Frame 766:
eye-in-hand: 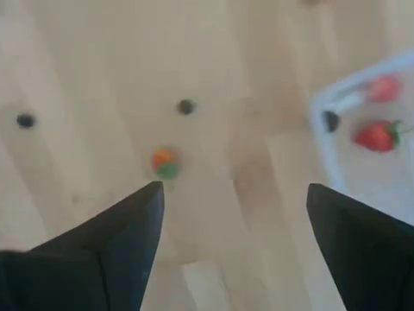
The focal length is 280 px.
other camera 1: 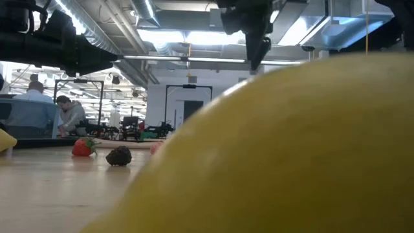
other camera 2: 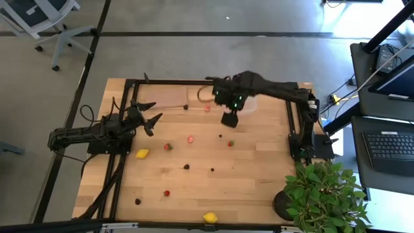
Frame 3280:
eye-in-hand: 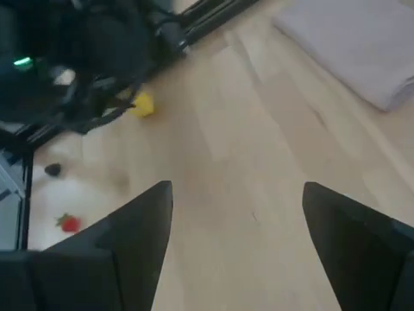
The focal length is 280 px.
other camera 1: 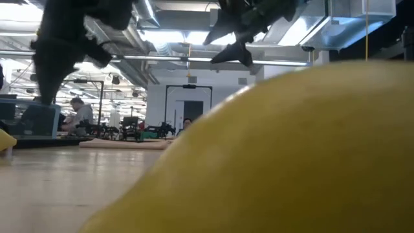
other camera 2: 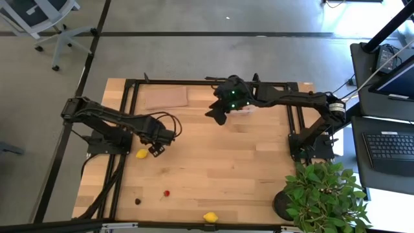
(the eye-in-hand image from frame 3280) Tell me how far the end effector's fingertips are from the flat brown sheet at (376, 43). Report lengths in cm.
Approx. 33.7 cm.

